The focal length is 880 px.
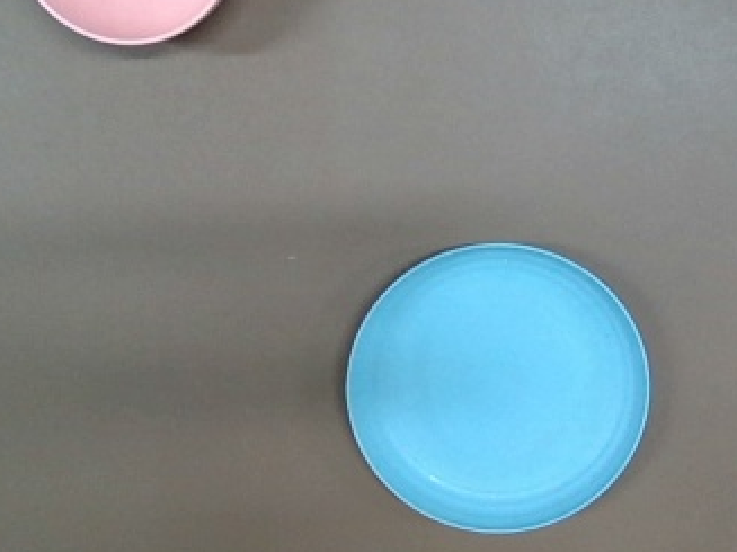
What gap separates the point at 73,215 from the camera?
62.2cm

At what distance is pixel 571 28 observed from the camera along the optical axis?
550mm

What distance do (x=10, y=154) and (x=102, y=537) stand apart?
280 mm

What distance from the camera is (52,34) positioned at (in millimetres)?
604

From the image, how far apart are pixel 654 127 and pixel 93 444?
450mm

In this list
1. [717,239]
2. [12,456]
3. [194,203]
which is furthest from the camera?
[12,456]

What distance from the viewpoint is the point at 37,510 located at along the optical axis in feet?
2.186

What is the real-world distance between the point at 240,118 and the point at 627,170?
0.845ft

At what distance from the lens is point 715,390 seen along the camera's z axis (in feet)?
1.884

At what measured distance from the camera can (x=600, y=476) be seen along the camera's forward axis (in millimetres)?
582

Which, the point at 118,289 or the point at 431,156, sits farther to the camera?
the point at 118,289

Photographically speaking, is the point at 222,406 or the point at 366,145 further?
the point at 222,406

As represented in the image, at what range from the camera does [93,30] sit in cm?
56.3

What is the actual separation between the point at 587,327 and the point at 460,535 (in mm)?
177

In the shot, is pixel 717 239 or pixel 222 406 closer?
pixel 717 239

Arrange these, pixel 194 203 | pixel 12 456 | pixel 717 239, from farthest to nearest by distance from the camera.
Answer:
1. pixel 12 456
2. pixel 194 203
3. pixel 717 239

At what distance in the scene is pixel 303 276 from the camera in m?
0.605

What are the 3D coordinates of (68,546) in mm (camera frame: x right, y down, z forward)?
(-218, 199, 668)

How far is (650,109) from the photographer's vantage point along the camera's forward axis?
1.806 ft

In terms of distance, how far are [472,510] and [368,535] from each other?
8.1 centimetres

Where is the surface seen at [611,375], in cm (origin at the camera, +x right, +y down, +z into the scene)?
(16.6, 6.8, 57.8)

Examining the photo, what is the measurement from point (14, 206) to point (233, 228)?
0.494 feet

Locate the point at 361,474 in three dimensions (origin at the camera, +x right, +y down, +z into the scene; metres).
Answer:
(-0.004, 0.141, 0.624)
